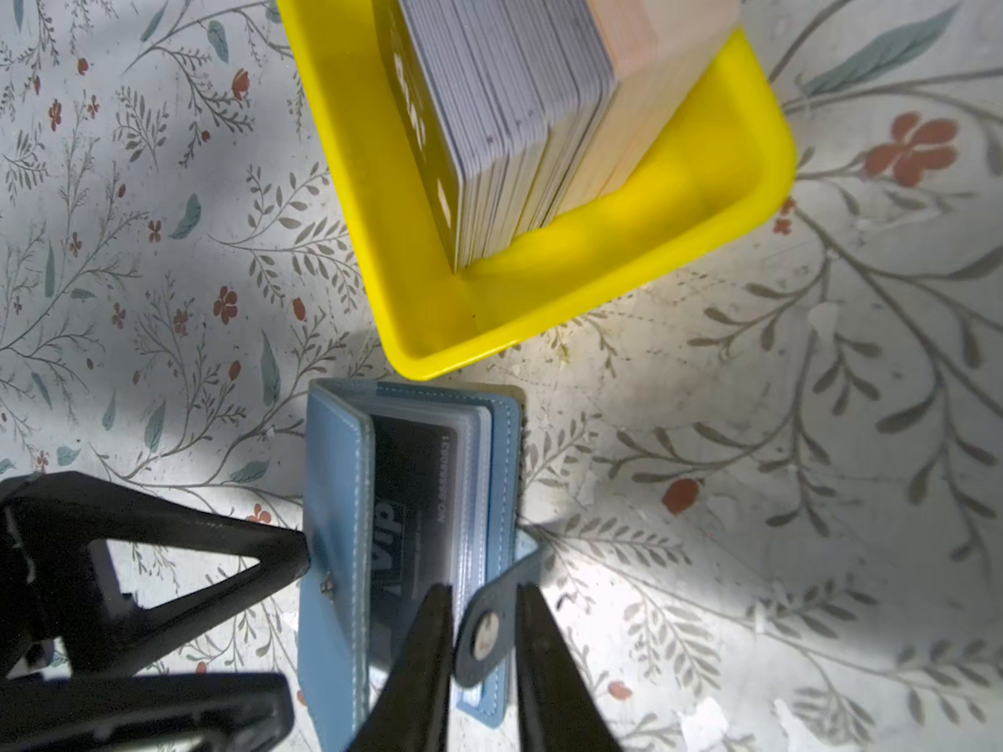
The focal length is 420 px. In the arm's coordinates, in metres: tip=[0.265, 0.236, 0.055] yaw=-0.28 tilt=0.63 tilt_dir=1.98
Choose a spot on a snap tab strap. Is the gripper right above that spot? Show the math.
Snap tab strap: pixel (488, 634)
Where the gripper would land: (490, 610)
Gap right in the picture ≈ -0.002 m
Gap up in the picture ≈ -0.007 m
Picture right, in the arm's axes = (cos(yaw), sin(yaw)) = (cos(-0.28), sin(-0.28)) = (0.961, -0.276)
Picture up, in the arm's axes = (-sin(yaw), cos(yaw)) = (0.276, 0.961)
Move = gap right × picture right + gap up × picture up = -0.002 × (0.961, -0.276) + (-0.007) × (0.276, 0.961) = (-0.004, -0.006) m
Target = tip + move = (0.265, 0.236) + (-0.004, -0.006) = (0.261, 0.230) m
Length of the move = √((-0.004)² + (-0.006)²) = 0.007 m
Lined up (within 0.02 m)? 0.007 < 0.02, so yes
